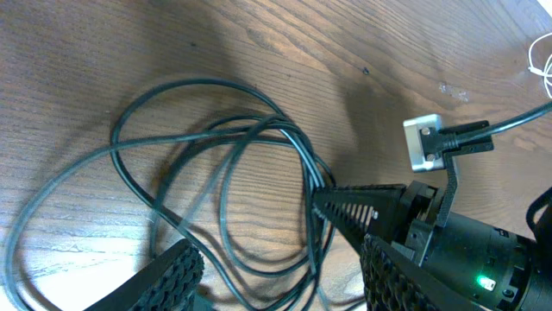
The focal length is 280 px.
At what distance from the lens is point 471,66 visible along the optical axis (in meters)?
0.46

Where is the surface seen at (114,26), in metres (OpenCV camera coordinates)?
(-0.113, -0.089, 0.191)

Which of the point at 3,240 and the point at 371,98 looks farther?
the point at 371,98

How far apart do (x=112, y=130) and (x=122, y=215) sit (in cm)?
5.9

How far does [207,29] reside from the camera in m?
0.23

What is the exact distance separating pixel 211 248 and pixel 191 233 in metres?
0.02

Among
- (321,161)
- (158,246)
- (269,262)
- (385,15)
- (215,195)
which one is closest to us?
(158,246)

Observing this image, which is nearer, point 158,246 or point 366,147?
point 158,246

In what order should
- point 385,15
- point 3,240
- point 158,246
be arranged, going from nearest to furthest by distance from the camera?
point 3,240, point 158,246, point 385,15

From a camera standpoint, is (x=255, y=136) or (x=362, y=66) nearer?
(x=255, y=136)

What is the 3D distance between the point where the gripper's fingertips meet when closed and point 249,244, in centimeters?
15.5

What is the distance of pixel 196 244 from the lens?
0.22 metres

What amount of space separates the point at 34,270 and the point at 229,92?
0.18 metres

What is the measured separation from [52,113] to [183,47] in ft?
0.32

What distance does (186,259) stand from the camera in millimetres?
89

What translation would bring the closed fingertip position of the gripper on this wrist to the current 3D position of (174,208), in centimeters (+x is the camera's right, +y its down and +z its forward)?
(-7.7, 0.6, 11.5)

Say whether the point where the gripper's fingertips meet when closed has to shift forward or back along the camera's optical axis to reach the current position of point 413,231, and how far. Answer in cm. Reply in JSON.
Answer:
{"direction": "forward", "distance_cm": 8.6}

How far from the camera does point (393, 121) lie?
348 mm

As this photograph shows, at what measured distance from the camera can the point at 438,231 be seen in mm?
185

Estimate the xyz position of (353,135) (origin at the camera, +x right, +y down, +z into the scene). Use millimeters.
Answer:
(83, -23, 310)

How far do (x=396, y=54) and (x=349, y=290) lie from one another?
289 millimetres

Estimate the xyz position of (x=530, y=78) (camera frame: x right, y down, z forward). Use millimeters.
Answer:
(547, -168, 600)

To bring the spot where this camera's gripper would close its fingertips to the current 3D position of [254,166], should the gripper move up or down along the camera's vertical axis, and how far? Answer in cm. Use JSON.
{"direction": "up", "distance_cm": 2.5}

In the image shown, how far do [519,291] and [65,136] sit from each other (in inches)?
11.58

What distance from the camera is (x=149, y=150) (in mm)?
202

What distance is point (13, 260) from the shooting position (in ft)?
0.53

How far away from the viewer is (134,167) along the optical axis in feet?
0.64
